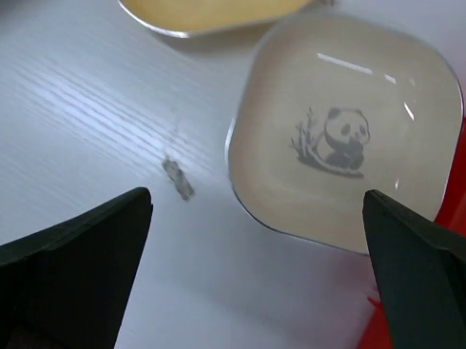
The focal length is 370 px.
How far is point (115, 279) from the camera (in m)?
0.115
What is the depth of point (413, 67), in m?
0.276
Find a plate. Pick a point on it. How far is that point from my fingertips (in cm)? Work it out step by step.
Where the fingertips would meet: at (255, 197), depth ≈ 14.9 cm
Plate: at (351, 109), depth ≈ 27.0 cm
Forward = object depth − fingertip depth = 27.0 − 14.9 = 12.1 cm
Right of the fingertips ≈ 6.5 cm
Down from the fingertips ≈ -4.8 cm
Straight-line distance = √(forward² + right² + down²) = √(12.1² + 6.5² + (-4.8)²) = 14.5 cm
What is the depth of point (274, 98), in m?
0.264
